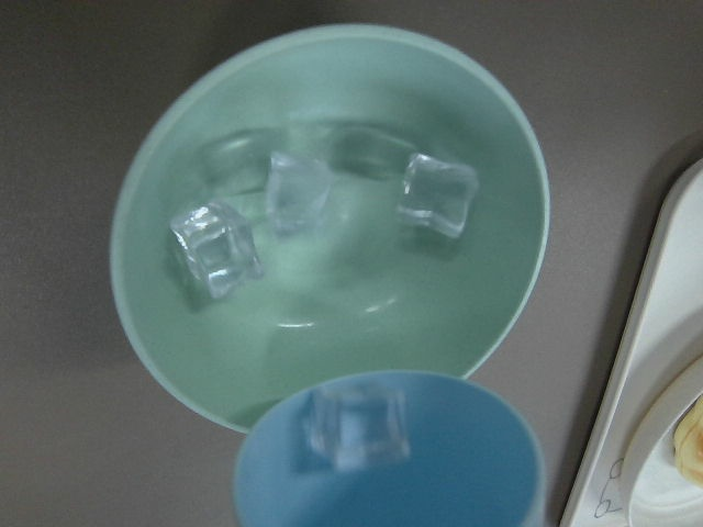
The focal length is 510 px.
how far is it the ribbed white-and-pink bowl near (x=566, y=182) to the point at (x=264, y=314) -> Not found.
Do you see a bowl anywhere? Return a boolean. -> True
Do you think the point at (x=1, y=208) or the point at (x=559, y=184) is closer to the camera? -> The point at (x=1, y=208).
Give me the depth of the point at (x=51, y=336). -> About 193 mm.
